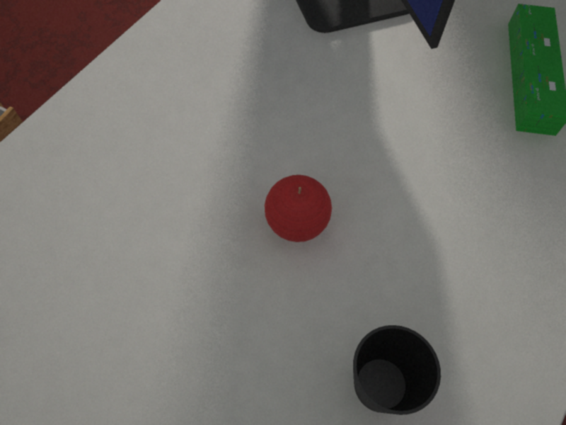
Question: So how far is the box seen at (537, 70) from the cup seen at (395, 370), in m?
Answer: 0.425 meters

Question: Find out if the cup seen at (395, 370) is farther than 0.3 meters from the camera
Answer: yes

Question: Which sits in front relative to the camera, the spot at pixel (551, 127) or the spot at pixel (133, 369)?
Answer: the spot at pixel (133, 369)

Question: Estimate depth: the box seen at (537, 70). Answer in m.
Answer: 0.681 meters

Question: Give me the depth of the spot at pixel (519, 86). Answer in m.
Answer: 0.689 meters

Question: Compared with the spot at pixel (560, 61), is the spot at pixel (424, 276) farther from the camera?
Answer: no

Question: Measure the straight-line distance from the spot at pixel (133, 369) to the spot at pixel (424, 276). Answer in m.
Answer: 0.322 meters

